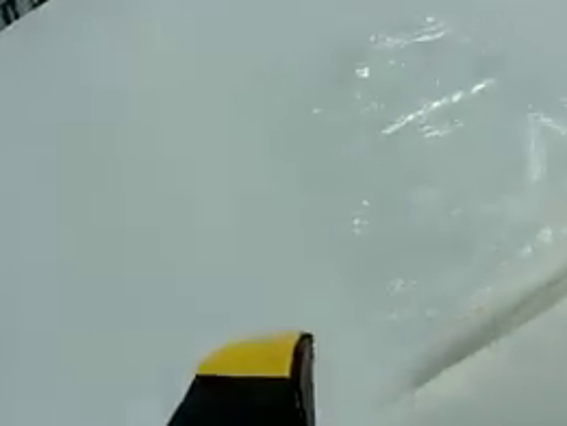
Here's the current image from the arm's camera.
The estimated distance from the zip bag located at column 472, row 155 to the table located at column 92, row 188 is 27.9 centimetres.
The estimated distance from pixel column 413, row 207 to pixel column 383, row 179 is 2.8 centimetres.
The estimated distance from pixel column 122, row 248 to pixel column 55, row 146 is 19.1 centimetres.
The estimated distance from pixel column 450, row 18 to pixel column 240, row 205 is 23.1 centimetres.
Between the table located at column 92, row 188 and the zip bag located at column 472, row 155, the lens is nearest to the zip bag.
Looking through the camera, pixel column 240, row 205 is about 27.5 centimetres away.
